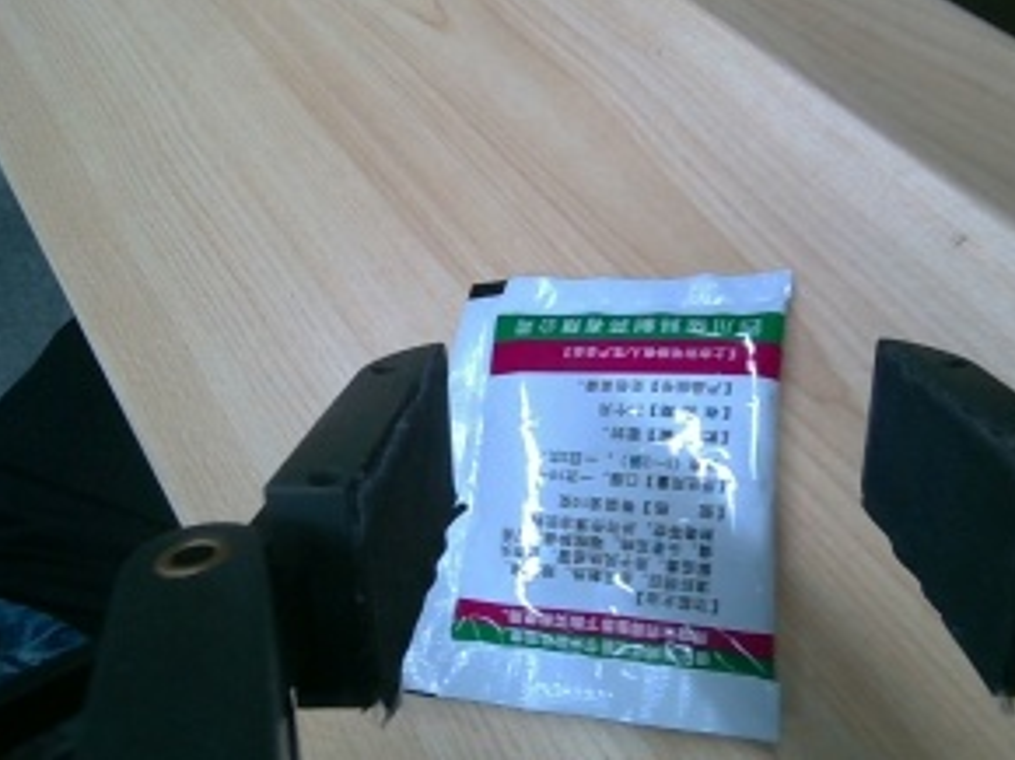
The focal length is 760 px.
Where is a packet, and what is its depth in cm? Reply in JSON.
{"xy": [600, 597], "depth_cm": 13.5}
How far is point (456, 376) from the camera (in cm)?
16.0
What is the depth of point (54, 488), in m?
0.289
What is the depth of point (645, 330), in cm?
15.1
